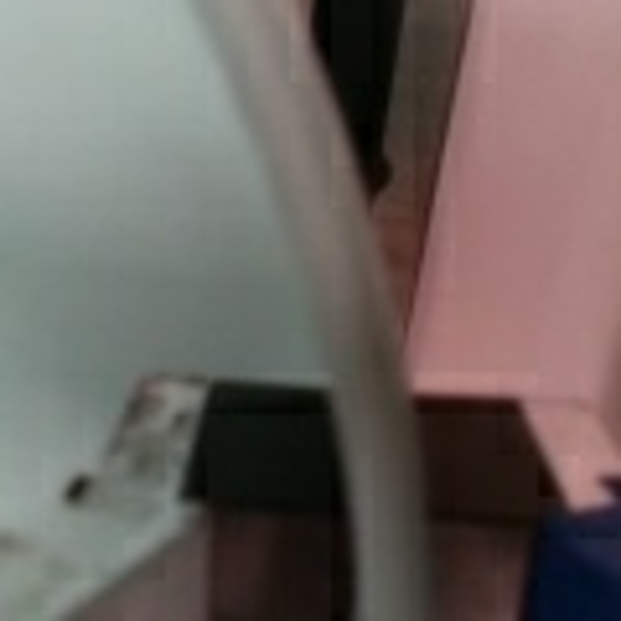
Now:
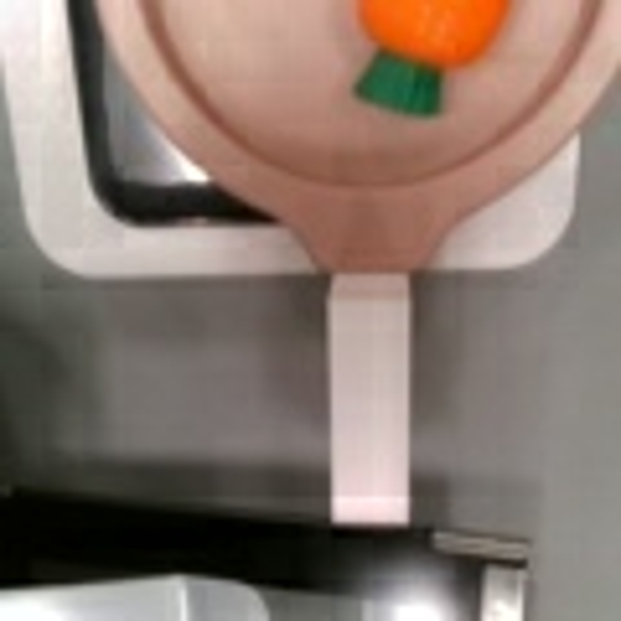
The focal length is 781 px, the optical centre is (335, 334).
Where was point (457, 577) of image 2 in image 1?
out of view
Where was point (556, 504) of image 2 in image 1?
out of view
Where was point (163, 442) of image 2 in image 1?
out of view
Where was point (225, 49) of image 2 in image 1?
out of view
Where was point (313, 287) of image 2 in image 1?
out of view
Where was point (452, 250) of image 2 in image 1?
out of view
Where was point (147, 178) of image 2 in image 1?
out of view
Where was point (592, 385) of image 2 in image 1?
out of view
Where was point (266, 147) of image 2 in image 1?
out of view
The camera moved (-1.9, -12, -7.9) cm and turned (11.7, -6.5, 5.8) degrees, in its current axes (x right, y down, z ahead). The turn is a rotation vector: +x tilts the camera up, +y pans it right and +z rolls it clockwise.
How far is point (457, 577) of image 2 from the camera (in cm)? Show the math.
Match in image 1: out of view, so can't triangulate
Depth by eye ≈ 23.0 cm
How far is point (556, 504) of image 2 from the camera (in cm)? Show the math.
Match in image 1: out of view, so can't triangulate
Depth by eye ≈ 27.1 cm
